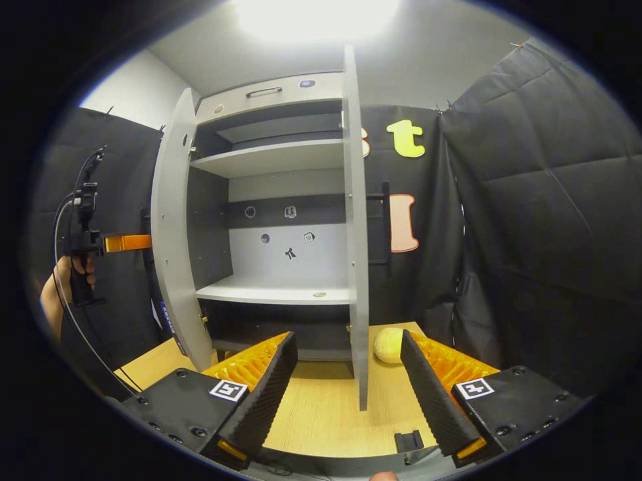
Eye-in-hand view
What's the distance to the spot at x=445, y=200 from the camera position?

0.990 m

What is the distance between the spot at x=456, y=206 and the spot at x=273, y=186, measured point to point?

0.913 m

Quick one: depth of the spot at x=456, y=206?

0.960 m

